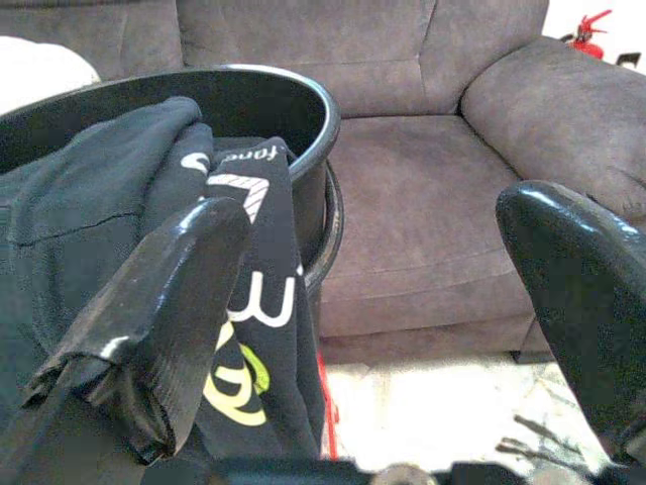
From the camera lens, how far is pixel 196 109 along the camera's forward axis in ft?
0.888

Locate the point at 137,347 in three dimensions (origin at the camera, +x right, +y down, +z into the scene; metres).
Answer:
(-0.027, 0.016, 0.057)

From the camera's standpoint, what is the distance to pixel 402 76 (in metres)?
0.948

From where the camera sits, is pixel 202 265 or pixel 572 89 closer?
pixel 202 265

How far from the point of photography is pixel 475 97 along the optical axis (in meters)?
0.933

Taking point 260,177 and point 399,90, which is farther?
point 399,90

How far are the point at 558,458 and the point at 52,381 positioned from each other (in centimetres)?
95.2

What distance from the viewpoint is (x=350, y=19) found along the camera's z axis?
92.0 cm

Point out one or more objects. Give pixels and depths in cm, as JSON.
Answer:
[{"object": "hanging garment", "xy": [101, 202], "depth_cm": 17.9}]

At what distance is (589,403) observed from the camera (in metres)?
0.073

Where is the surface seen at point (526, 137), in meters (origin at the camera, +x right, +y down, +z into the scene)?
(0.370, -0.179, 0.743)

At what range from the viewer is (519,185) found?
0.094 meters

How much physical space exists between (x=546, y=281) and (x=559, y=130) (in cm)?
72.3

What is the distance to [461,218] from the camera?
67.8 cm

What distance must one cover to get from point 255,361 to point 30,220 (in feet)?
0.386

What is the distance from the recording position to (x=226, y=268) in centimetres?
9.0

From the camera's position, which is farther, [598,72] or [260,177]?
[598,72]

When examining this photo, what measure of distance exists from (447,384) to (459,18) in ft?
2.705
